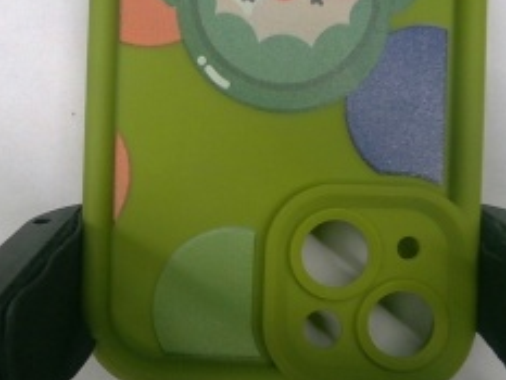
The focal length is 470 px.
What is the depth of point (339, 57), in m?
0.080
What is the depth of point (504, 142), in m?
0.098
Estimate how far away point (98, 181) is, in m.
0.082
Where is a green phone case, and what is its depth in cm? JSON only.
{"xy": [287, 51], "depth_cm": 8.0}
